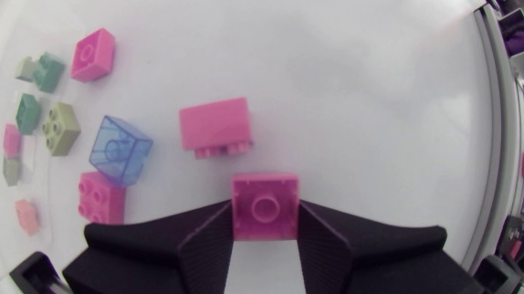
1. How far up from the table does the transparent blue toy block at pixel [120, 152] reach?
About 2.2 cm.
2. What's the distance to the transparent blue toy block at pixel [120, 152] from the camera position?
About 9.6 cm.
